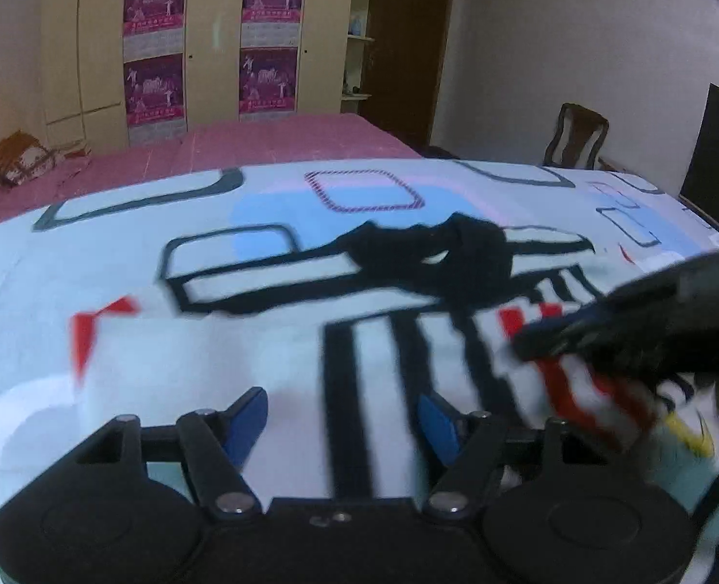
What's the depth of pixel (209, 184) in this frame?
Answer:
35.9 cm
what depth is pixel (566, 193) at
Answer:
51.6 cm
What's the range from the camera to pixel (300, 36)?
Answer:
193.6 cm
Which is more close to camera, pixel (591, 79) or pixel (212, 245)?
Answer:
pixel (212, 245)
